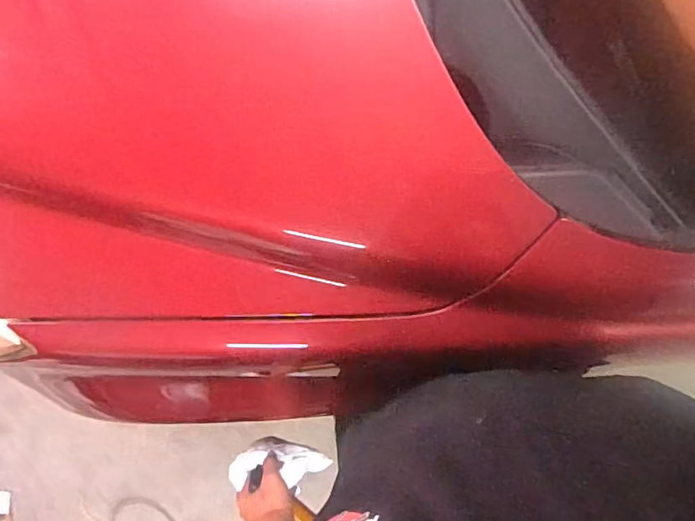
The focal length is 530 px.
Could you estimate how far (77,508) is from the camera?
1370 millimetres

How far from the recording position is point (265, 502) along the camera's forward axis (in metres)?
0.685

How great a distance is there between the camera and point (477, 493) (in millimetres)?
271

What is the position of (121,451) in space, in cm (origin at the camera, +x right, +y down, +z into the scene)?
(-60.5, 52.1, 140.8)

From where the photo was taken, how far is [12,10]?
1293mm

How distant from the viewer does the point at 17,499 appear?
134.0cm

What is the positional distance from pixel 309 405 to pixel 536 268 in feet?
1.346

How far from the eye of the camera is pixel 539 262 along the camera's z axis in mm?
474

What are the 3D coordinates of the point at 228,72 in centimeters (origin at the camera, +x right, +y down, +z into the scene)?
(-50.6, -78.9, 234.4)

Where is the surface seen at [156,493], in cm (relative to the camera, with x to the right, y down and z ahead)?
(-51.3, 63.6, 140.1)

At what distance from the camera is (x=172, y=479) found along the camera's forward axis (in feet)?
4.619

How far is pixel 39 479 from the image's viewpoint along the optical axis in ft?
4.481

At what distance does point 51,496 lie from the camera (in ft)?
4.460
